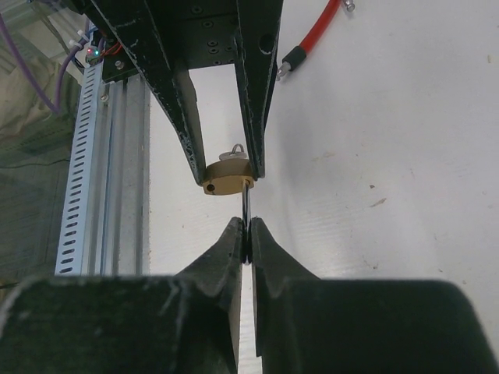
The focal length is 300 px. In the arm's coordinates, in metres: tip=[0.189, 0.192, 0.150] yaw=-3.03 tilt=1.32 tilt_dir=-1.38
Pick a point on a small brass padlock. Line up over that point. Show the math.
Small brass padlock: at (226, 175)
Where the gripper would land: (294, 270)
Error right in the picture ~ -0.016 m
Error up in the picture ~ 0.034 m
Picture right, in the arm's axes = (cos(yaw), sin(yaw)) = (cos(-3.03), sin(-3.03)) = (-0.994, -0.111)
Picture up, in the arm's axes = (-sin(yaw), cos(yaw)) = (0.111, -0.994)
Move = error right * picture right + error up * picture up = -0.016 * (-0.994, -0.111) + 0.034 * (0.111, -0.994) = (0.020, -0.032) m
Target = tip + move = (0.189, 0.192) + (0.020, -0.032) = (0.209, 0.160) m
Length of the move = sqrt(0.020**2 + (-0.032)**2) = 0.038 m
Lined up to begin with (within 0.02 m)? 0.038 >= 0.02, so no
